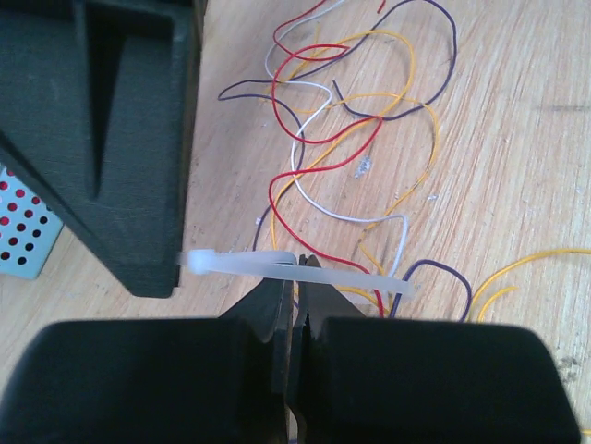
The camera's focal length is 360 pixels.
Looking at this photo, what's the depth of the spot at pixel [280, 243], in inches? 9.9 inches
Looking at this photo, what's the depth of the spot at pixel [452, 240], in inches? 7.8 inches
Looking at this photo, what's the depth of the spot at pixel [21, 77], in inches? 3.6 inches
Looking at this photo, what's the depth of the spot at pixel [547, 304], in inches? 6.5 inches
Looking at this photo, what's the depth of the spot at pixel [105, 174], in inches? 4.0 inches
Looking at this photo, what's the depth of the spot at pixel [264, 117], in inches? 12.4 inches
